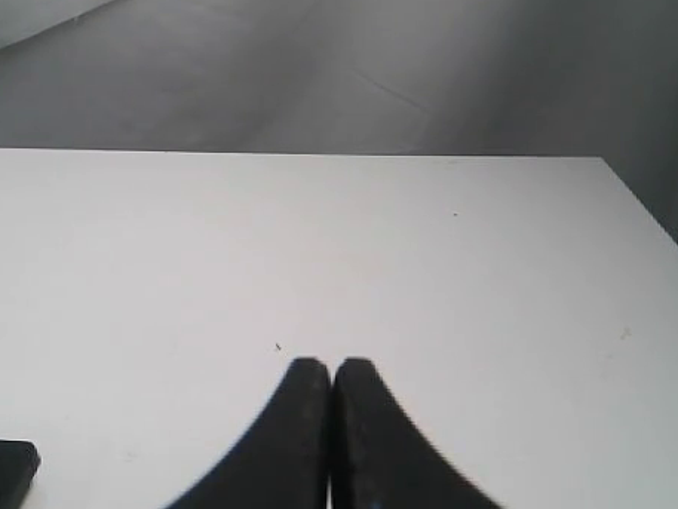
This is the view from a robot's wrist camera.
Which object, the spot at column 502, row 301 or the spot at column 278, row 230, has more distance to the camera? Tell me briefly.
I'd go with the spot at column 278, row 230.
Not the pixel distance, the real one: how far is the spot at column 362, row 166 from the spot at column 97, row 253 in millimetres? Tell me briefly.
It's about 261 mm.
The spot at column 362, row 166 vs the spot at column 465, row 491, which is nearer the lens? Tell me briefly.
The spot at column 465, row 491 is nearer the lens.
Work out which of the spot at column 97, row 253 and the spot at column 362, row 184 is closer to the camera. Tell me briefly.
Closer: the spot at column 97, row 253
how far the spot at column 597, row 355 from the spot at column 465, row 491
In millimetres, please. Tell me briefly.
Straight line: 396 mm.
Along the viewing direction, how far away is the spot at column 597, row 355 in millimetres? Tell me briefly.
It's 445 mm away.
how far is it the spot at column 502, row 301 to the spot at column 362, row 184
In millimetres, please. Tell me briefly.
My estimate is 199 mm.
